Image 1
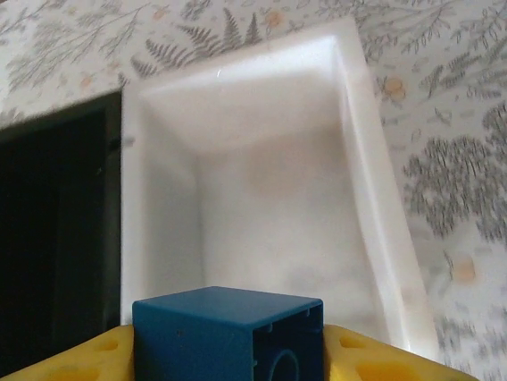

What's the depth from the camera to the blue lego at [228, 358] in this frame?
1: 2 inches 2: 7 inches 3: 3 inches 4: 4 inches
3
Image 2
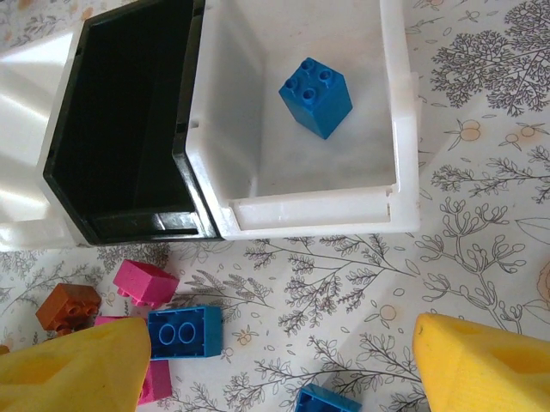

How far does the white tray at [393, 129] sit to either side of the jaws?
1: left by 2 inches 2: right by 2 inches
2
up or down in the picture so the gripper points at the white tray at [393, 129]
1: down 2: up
2
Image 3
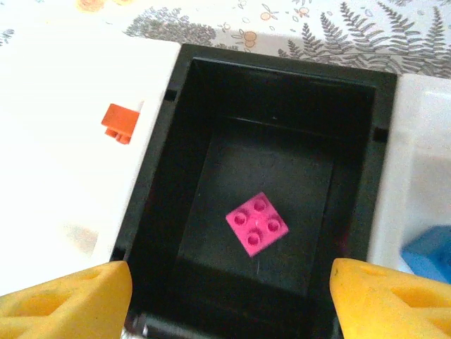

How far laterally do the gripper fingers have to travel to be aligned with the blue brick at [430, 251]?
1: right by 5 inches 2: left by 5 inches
1
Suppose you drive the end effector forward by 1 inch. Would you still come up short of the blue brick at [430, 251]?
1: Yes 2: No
1
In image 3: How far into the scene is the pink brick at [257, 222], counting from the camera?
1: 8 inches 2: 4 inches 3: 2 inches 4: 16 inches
1
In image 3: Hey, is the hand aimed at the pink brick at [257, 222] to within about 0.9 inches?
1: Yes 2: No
2
